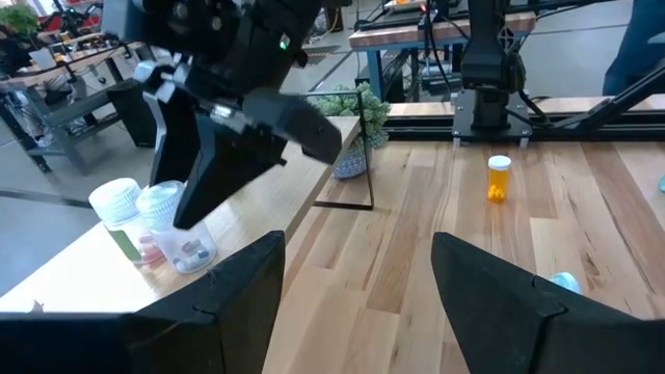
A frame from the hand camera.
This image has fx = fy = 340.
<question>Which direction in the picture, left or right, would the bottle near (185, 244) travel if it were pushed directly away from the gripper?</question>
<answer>left</answer>
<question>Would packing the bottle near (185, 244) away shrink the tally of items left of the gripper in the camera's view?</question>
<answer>yes</answer>
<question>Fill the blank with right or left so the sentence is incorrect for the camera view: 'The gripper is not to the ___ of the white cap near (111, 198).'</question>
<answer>right</answer>
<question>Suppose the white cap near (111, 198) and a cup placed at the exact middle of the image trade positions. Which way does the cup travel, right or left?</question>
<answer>left</answer>
